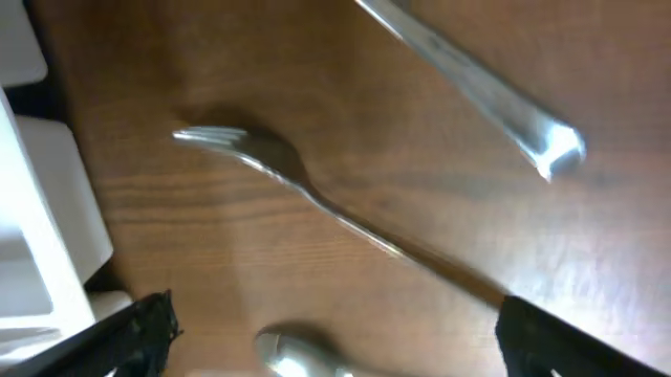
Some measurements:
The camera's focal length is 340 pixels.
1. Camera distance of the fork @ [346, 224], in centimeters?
17 cm.
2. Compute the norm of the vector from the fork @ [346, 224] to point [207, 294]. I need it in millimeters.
98 mm.
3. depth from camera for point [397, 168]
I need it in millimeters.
161 mm.
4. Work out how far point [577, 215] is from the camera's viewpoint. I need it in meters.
0.15 m.
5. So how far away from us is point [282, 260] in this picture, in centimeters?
19 cm.
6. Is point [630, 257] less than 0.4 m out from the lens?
Yep.
